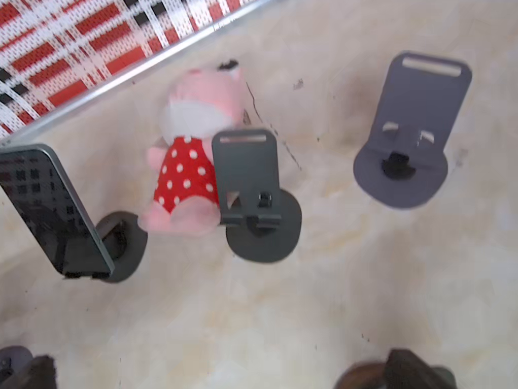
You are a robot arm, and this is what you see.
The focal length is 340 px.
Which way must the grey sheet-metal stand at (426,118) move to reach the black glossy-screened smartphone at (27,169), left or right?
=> left
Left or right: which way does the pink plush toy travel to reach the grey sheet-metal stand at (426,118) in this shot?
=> right
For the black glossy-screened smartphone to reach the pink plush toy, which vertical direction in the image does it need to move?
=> up
